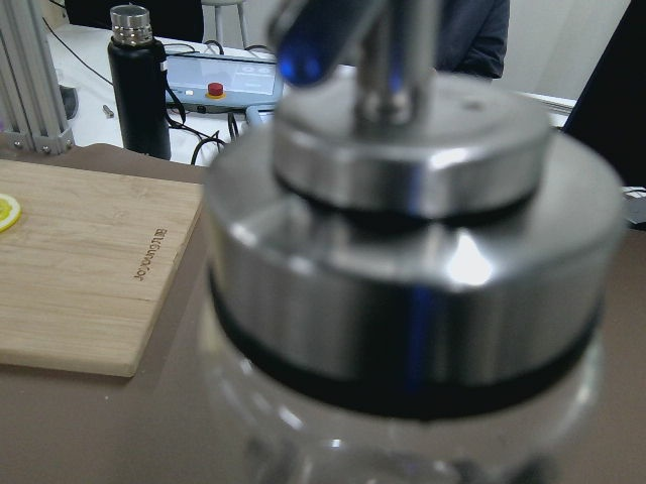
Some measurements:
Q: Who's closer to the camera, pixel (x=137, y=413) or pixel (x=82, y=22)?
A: pixel (x=137, y=413)
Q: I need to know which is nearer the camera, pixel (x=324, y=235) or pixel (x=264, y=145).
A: pixel (x=324, y=235)
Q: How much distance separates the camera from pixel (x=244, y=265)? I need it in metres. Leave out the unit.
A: 0.252
